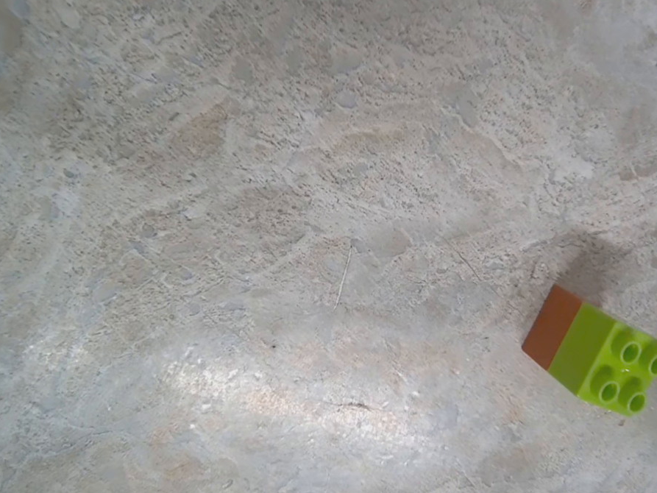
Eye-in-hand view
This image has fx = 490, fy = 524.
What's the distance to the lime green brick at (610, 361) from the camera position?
~0.19 meters.
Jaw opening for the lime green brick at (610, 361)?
~0.04 meters.
